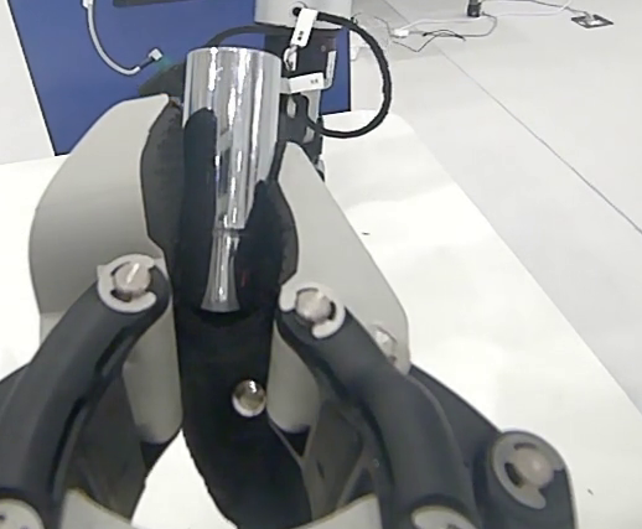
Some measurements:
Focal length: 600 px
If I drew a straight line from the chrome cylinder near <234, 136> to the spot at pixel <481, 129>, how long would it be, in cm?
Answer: 187.9 cm
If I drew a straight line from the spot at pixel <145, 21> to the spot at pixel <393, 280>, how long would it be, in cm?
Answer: 41.6 cm
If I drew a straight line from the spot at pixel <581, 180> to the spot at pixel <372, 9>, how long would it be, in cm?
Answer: 149.9 cm
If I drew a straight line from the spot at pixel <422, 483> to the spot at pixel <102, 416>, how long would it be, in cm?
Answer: 4.0 cm
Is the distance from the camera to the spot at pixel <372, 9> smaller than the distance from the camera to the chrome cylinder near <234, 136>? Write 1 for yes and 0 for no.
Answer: 0
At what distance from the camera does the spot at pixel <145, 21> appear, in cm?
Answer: 64.0 cm
